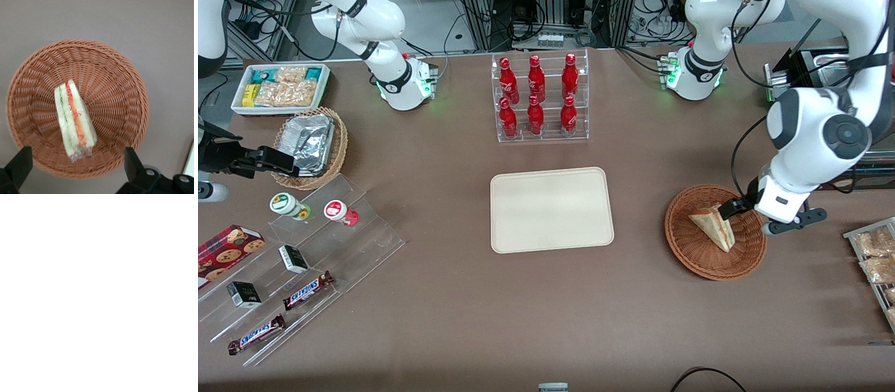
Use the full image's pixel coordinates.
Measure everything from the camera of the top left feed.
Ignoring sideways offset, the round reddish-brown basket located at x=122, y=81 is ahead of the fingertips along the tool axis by 187 millimetres.
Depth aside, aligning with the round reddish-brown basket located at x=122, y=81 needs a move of 81 millimetres to the right and 61 millimetres up.
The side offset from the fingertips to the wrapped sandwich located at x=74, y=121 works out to 16 millimetres to the left.
